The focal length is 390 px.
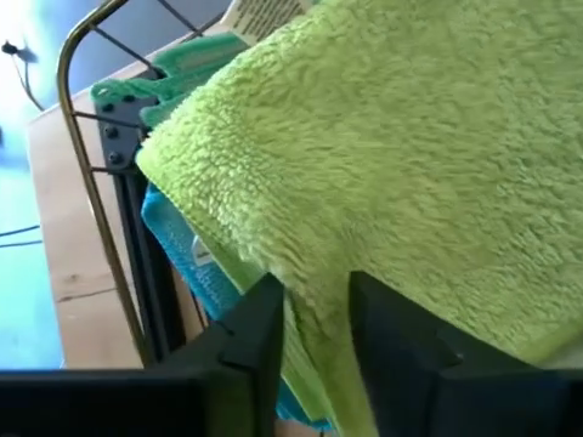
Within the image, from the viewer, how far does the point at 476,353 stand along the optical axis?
0.06 m

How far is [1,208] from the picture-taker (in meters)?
1.41

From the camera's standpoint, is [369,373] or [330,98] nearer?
[369,373]

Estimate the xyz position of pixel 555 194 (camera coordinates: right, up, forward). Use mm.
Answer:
(84, 8, 125)

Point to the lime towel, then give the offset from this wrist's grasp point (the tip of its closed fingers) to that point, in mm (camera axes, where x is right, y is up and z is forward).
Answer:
[441,159], offset (39, 39, 16)

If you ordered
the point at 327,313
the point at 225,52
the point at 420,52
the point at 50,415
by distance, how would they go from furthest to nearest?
the point at 225,52
the point at 420,52
the point at 327,313
the point at 50,415

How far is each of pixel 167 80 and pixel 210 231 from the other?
7.9 cm

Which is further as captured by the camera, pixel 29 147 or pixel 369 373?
pixel 29 147

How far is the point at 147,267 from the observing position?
27.9cm

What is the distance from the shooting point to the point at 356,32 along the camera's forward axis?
124 mm

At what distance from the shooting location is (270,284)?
0.09 meters

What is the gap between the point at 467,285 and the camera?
0.403 feet

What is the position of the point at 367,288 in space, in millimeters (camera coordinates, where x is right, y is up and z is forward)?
(18, -16, 92)

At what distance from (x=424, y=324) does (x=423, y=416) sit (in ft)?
0.05

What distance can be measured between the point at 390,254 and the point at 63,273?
309 millimetres

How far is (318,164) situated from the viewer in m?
0.12

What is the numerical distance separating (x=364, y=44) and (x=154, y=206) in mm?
101

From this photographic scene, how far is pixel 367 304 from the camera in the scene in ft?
0.29
